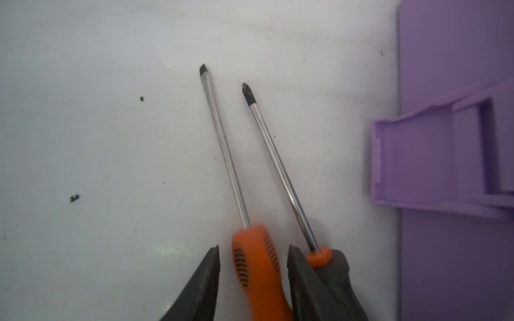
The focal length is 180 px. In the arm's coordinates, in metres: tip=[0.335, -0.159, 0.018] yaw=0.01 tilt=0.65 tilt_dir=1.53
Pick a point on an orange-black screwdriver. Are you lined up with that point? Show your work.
Orange-black screwdriver: pixel (254, 253)
Going straight down, the gripper lands at: (253, 260)
Error right in the picture ≈ 0.001 m
Error up in the picture ≈ 0.005 m
Picture right, in the arm's axes = (cos(yaw), sin(yaw)) = (cos(0.01), sin(0.01)) = (1.000, 0.010)
Picture up, in the arm's axes = (-sin(yaw), cos(yaw)) = (-0.010, 1.000)
Move = error right × picture right + error up × picture up = 0.001 × (1.000, 0.010) + 0.005 × (-0.010, 1.000) = (0.001, 0.005) m
Target = tip + move = (0.335, -0.159) + (0.001, 0.005) = (0.336, -0.154) m
Distance to move = √(0.001² + 0.005²) = 0.005 m
Lined up (within 0.02 m)? 0.005 < 0.02, so yes
